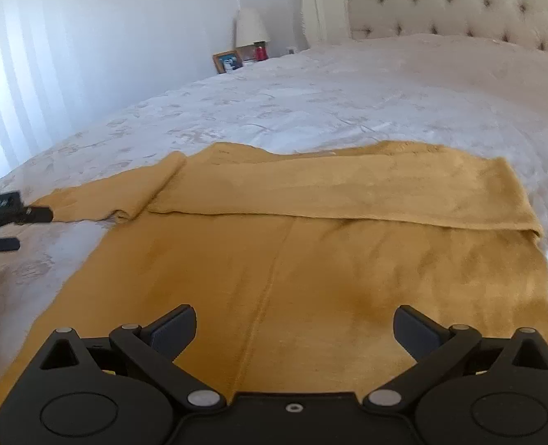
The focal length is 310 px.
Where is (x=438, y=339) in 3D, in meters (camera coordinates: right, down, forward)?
(0.054, 0.038, 0.084)

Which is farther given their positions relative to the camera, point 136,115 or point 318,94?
point 136,115

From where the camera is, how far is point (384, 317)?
0.520ft

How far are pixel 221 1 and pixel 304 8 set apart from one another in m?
0.544

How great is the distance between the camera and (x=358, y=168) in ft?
0.971

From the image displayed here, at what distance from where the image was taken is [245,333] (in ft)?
0.554

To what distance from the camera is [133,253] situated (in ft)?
0.833

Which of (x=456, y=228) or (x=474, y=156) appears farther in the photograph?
(x=474, y=156)

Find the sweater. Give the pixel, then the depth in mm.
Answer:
(334, 276), 192 mm

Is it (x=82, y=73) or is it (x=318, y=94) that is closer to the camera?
(x=318, y=94)

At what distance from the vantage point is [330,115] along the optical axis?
468 mm

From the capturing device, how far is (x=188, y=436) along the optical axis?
0.144 ft

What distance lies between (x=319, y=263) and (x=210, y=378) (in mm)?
104

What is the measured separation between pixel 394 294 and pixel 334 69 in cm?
84.9

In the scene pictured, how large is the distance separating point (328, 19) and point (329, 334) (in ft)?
5.036

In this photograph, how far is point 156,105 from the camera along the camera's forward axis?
75.3 centimetres

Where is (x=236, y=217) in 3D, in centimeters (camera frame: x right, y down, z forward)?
(-3.3, -0.5, 26.8)

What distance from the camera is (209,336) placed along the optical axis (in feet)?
0.562
